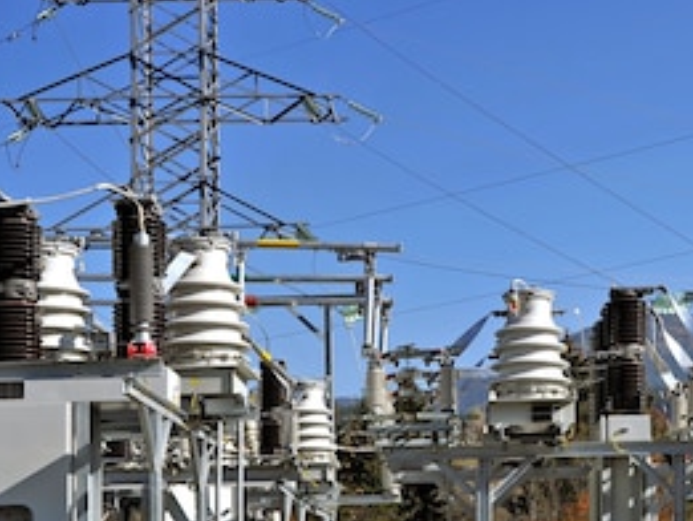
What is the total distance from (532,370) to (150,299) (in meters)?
4.28

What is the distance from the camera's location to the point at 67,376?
12419 millimetres

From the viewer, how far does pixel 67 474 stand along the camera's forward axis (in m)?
12.5

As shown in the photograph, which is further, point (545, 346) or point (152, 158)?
point (152, 158)

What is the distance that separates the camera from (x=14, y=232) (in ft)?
41.2

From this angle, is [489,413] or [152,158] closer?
[489,413]

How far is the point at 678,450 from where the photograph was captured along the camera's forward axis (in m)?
16.9

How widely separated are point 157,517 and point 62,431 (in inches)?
32.2

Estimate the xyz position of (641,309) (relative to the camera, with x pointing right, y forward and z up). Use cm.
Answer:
(261, 1750, -43)

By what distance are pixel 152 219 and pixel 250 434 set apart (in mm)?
7900

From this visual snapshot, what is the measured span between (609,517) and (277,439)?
4.12 m

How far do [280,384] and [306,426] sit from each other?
0.57 metres

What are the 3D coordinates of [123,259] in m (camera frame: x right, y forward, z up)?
(-1.46, 13.21, 0.01)

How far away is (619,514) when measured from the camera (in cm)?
1899

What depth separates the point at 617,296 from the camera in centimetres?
1743

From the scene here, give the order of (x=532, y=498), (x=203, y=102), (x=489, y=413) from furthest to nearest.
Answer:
(x=532, y=498)
(x=203, y=102)
(x=489, y=413)

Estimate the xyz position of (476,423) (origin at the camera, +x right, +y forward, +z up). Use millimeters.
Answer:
(1175, 17955, -1477)

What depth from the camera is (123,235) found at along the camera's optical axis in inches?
522

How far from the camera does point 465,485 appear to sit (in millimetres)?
16488

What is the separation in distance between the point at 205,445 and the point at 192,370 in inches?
48.8

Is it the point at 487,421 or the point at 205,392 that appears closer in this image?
the point at 205,392

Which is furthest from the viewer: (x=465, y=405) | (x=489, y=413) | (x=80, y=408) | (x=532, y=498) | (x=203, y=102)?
(x=532, y=498)

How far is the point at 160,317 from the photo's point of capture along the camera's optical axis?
44.3ft
